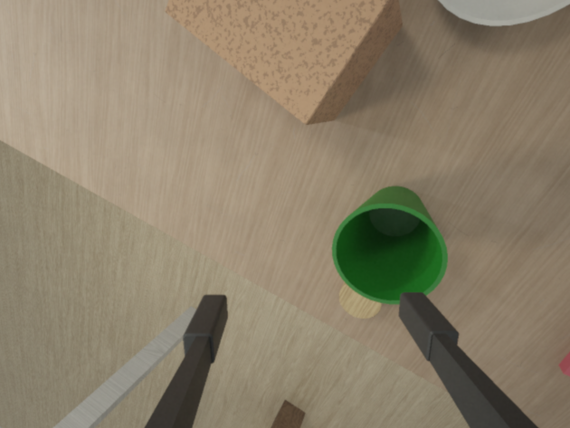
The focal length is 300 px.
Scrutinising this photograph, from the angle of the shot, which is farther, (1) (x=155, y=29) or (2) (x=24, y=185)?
(2) (x=24, y=185)

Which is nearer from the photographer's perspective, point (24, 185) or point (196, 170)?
point (196, 170)

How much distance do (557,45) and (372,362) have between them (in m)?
1.332

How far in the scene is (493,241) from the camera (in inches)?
10.43

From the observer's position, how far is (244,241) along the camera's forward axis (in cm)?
36.7

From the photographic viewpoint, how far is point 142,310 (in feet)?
5.898

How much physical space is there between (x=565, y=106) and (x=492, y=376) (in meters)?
0.254

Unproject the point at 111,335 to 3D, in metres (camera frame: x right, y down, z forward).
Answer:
(-1.144, 0.799, 2.007)

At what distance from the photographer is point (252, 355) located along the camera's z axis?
61.41 inches

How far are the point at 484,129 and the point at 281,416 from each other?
164.1 cm

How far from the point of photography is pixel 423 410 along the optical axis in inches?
50.14

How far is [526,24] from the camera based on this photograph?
0.215 meters

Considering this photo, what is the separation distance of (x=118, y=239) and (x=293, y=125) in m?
1.674

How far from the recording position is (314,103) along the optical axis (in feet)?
0.666

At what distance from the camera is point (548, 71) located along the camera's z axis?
0.715 ft

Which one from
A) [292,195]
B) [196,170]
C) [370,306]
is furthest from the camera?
[196,170]

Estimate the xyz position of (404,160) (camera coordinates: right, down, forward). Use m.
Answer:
(0.107, -0.048, 0.272)
